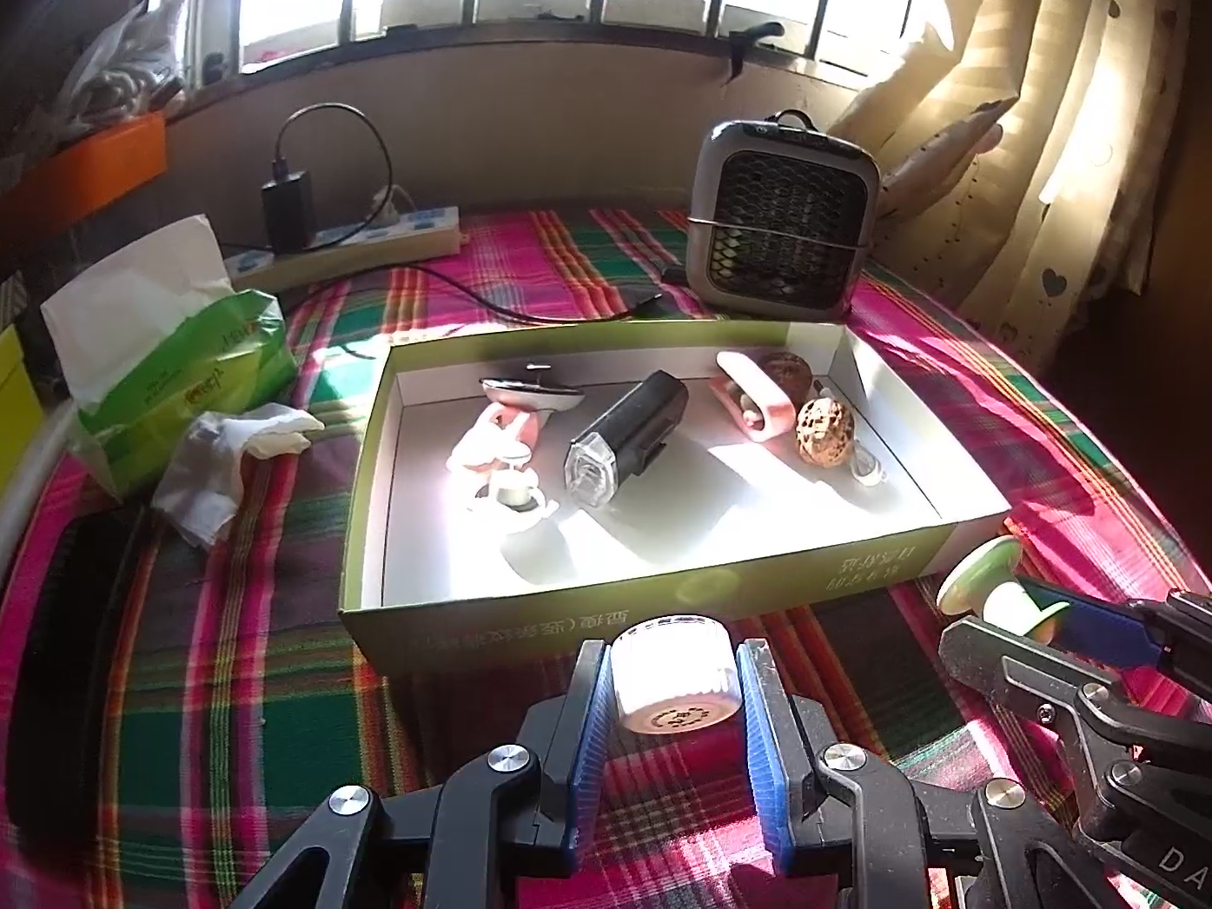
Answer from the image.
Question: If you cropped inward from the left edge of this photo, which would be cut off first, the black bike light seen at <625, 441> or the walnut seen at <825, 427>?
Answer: The black bike light

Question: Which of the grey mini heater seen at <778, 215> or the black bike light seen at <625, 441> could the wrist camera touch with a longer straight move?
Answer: The grey mini heater

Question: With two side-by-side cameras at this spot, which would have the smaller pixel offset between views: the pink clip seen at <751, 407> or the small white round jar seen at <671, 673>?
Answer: The pink clip

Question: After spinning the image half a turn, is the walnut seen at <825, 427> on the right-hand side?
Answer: No

